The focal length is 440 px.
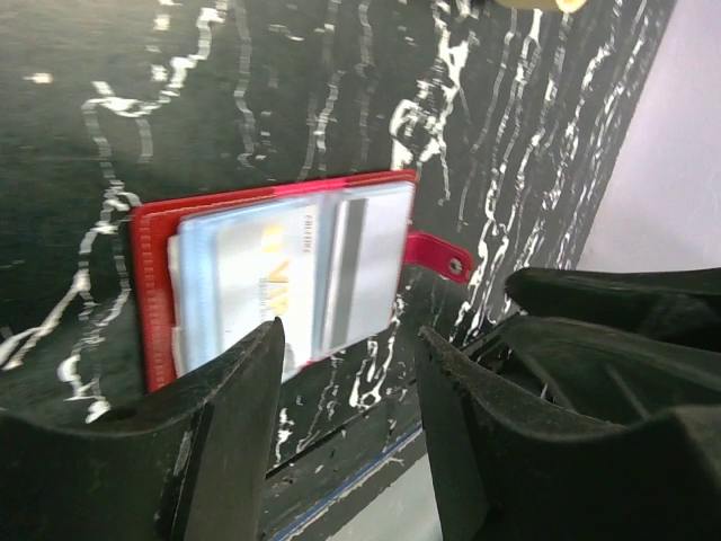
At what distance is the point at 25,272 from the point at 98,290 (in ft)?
0.073

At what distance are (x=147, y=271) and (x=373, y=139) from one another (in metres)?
0.125

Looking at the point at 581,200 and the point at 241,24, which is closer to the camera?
the point at 241,24

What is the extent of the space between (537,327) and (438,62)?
0.156m

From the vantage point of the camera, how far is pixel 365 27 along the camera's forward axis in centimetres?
18.9

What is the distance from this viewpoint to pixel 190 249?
0.154 meters

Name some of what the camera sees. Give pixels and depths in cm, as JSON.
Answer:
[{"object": "open card holder", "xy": [152, 282], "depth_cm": 15.4}]

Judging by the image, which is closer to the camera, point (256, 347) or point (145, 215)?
point (256, 347)

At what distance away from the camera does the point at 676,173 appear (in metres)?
0.622

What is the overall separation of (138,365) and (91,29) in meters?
0.114

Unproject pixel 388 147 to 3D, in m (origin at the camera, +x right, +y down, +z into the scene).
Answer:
(0.019, -0.066, 0.232)

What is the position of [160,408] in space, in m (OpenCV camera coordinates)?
(-0.033, 0.023, 0.075)

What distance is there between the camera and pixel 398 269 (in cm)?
26.3

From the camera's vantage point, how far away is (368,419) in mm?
343

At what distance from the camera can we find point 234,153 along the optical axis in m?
0.165

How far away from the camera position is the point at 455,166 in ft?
0.958

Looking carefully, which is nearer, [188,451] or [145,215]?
[188,451]

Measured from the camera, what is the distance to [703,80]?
580 mm
